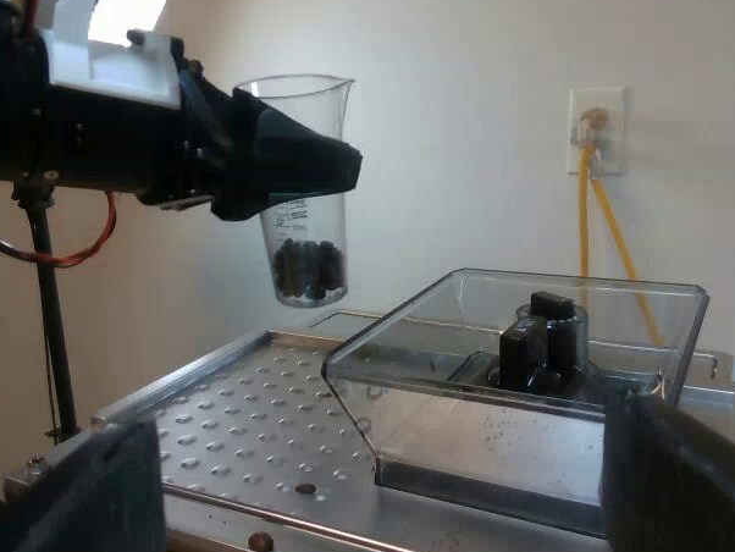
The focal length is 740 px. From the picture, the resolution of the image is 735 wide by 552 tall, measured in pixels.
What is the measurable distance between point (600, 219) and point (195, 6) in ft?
2.718

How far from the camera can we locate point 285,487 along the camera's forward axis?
32.6cm

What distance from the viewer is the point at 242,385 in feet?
1.471

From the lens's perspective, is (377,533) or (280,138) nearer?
(377,533)

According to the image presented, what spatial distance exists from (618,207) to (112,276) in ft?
3.515

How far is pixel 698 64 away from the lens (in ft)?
3.403

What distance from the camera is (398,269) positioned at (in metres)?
1.293

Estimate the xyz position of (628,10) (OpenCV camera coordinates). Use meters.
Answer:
(0.367, -0.374, 1.065)

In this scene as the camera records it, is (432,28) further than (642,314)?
Yes

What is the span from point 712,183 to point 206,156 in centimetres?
93.5

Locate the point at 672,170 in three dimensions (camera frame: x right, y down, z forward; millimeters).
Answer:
(434, -151, 1073)

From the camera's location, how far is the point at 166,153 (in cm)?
31.7

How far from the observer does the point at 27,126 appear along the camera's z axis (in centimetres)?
29.0

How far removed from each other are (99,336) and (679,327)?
152.2 cm

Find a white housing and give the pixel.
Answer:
(105,58)

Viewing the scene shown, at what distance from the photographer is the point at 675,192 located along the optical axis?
42.29 inches

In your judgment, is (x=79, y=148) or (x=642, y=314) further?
(x=642, y=314)

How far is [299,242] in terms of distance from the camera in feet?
1.259
